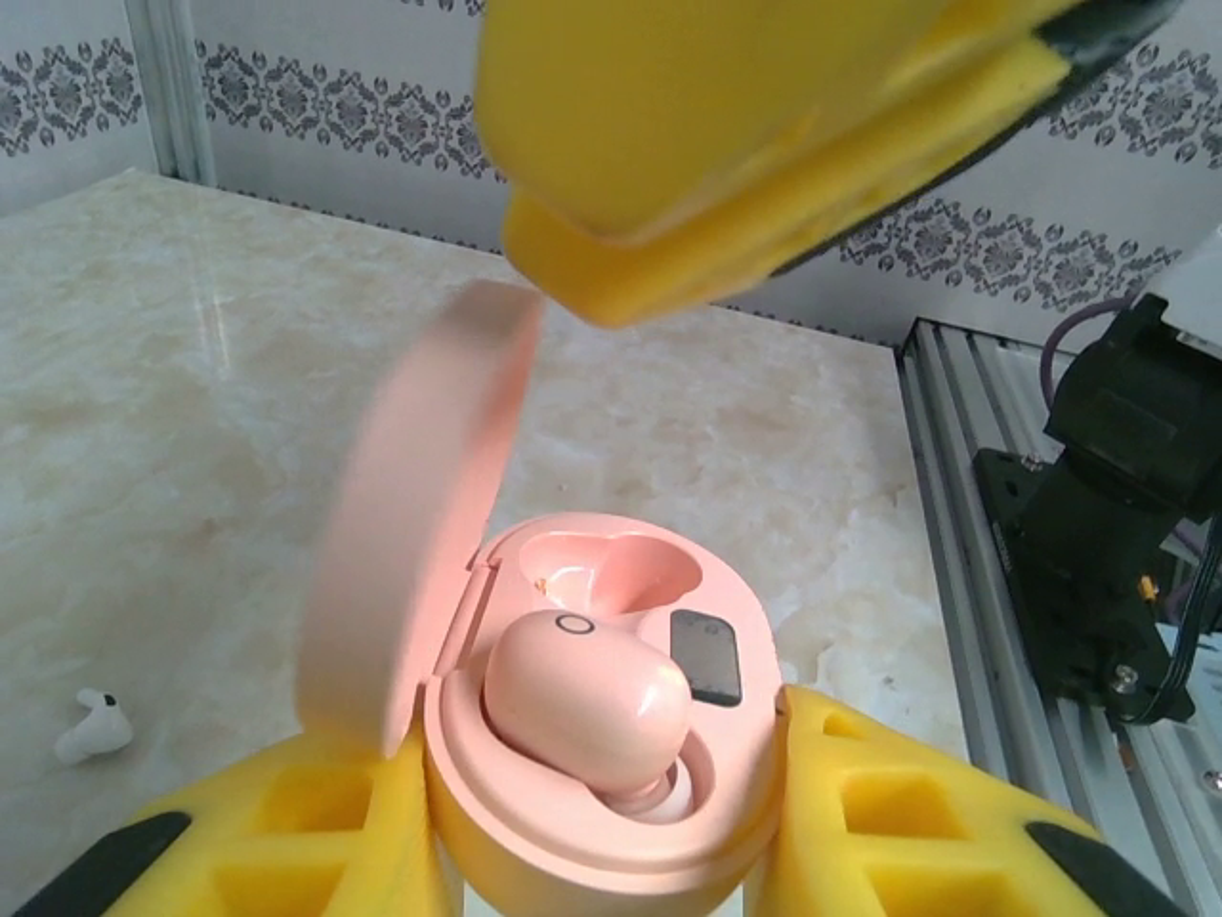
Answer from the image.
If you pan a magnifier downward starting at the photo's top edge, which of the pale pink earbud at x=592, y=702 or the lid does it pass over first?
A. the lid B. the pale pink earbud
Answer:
A
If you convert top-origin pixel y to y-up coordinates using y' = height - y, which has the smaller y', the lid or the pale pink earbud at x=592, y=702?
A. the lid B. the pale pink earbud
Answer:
B
